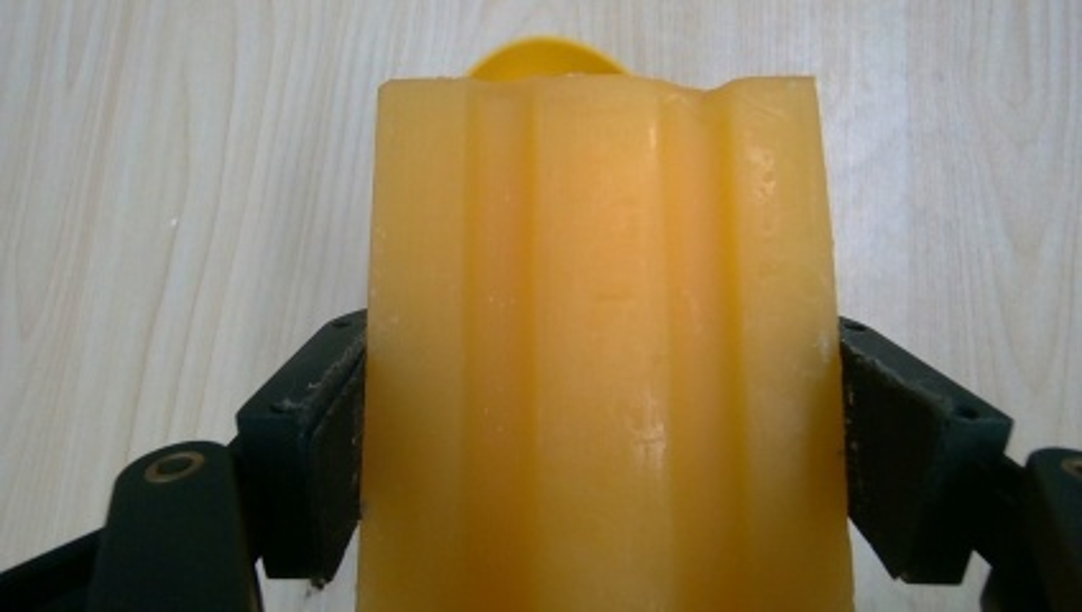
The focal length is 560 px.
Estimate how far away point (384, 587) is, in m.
0.075
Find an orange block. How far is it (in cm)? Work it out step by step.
Location: (600, 345)
Edges: (368, 342), (838, 342)
Size in the image = 838 - 368 = 470 px
True size: about 6.6 cm
Depth = focal length * true size / size in the image = 560 * 6.6 / 470 = 7.9 cm
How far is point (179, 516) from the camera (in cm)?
5.6
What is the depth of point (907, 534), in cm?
6.9
